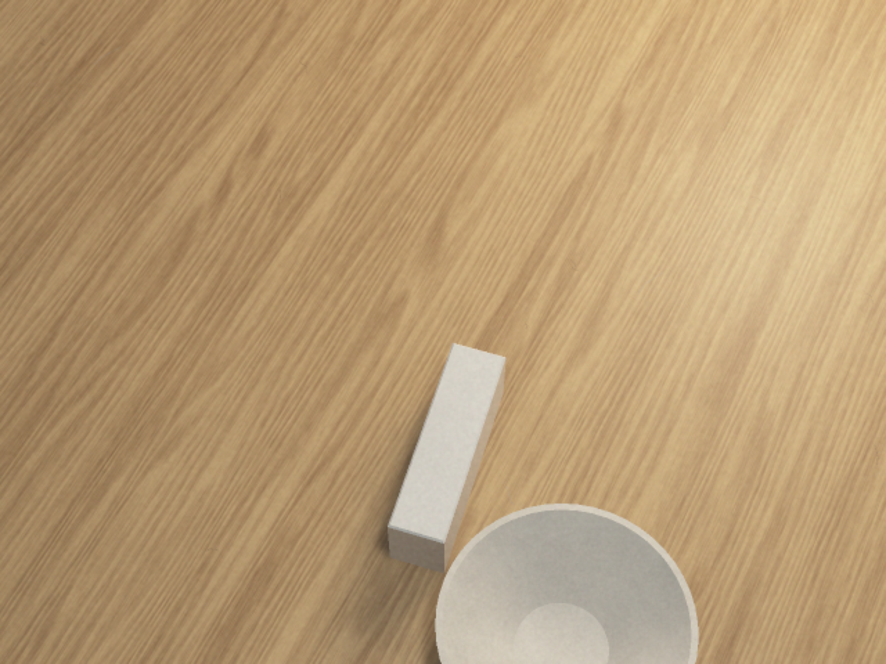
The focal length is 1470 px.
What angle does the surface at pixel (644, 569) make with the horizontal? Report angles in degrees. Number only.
46
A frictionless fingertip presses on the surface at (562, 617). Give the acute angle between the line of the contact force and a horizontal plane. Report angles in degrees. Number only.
90
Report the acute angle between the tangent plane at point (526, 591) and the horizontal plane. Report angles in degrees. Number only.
45
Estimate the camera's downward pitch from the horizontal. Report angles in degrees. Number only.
60
